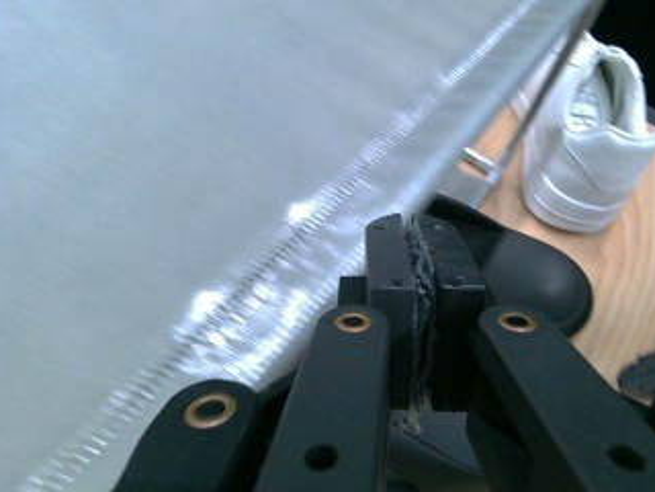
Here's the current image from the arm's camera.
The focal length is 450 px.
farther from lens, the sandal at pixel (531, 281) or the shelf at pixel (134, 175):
the sandal
